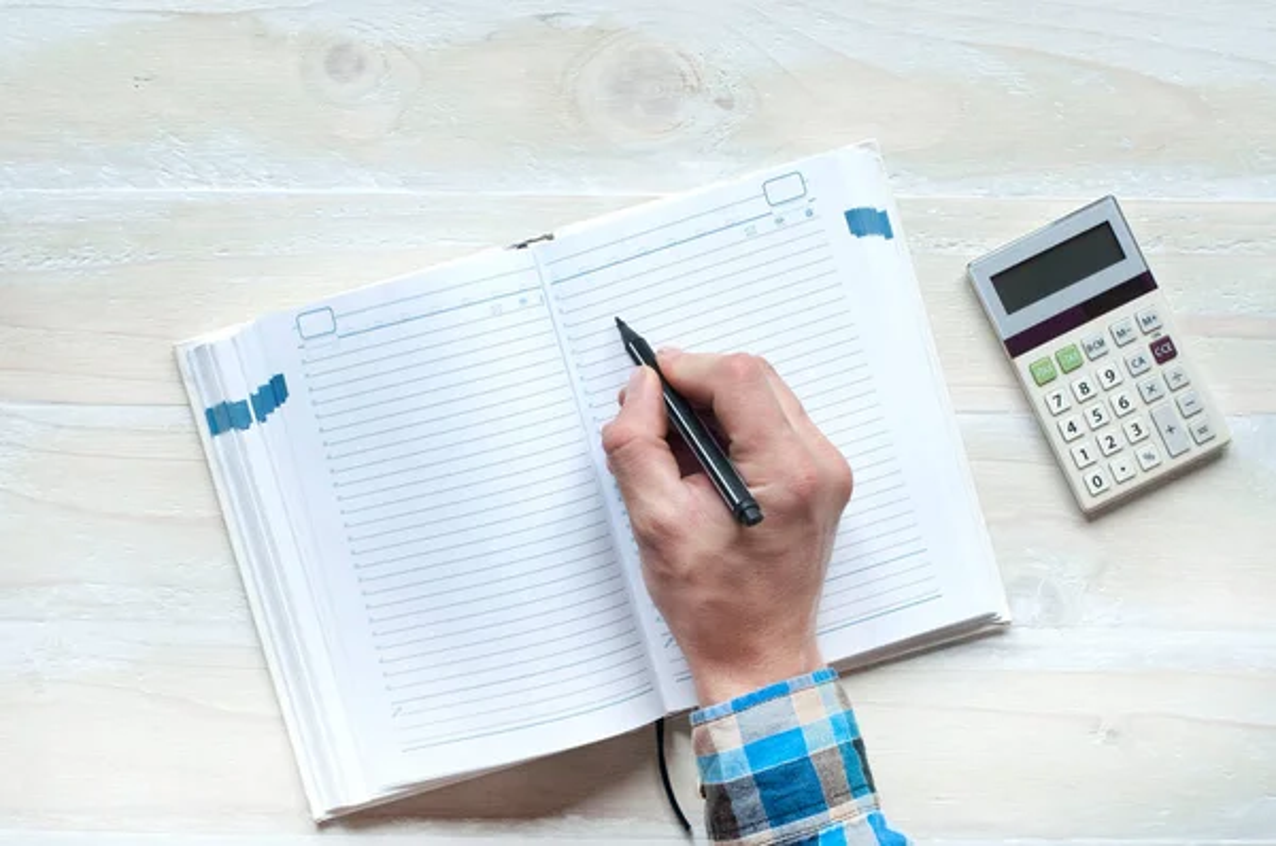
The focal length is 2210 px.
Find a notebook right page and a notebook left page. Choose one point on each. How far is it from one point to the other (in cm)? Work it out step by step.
Notebook right page: pixel (832, 356), depth ≈ 94.6 cm
Notebook left page: pixel (451, 523), depth ≈ 94.2 cm
Gap across the image ≈ 17.8 cm
Depth gap = 94.6 - 94.2 = 0.4 cm
Straight-line distance = √(gap across the image² + depth gap²) = √(17.8² + 0.4²) = 17.8 cm
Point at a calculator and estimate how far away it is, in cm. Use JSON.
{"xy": [1098, 356], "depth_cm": 95.6}
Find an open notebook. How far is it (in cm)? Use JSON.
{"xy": [515, 492], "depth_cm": 94.0}
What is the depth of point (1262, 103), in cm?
97.0
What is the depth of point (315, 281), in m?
0.958
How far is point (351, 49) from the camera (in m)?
0.961
